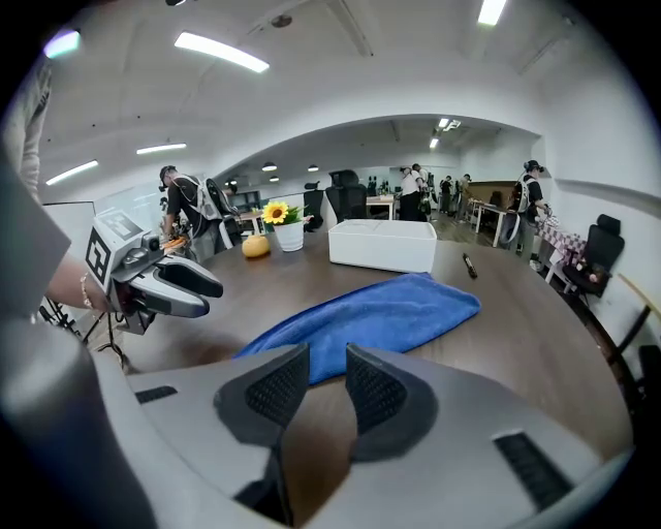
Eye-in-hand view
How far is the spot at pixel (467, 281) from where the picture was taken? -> Around 27.9 centimeters.
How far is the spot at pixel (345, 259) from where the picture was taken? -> Around 39.8 centimeters.
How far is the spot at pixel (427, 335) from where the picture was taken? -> Around 18.1 centimeters.
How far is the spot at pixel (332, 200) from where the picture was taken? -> Around 169.6 centimeters.
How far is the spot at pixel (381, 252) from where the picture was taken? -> Around 34.5 centimeters.
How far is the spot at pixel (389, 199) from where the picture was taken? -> Around 265.7 centimeters.
